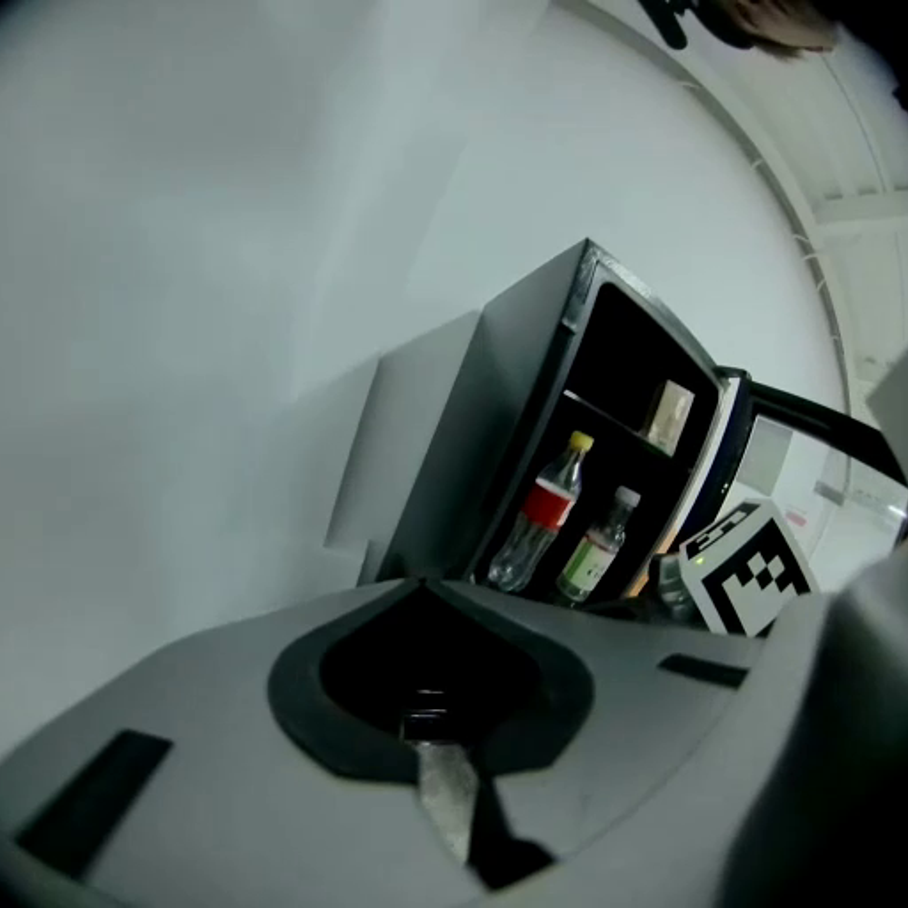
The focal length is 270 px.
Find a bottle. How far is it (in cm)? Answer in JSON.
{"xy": [555, 493], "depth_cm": 31.6}
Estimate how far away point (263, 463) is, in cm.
48.3
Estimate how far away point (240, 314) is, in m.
0.265
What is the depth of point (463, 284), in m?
0.536
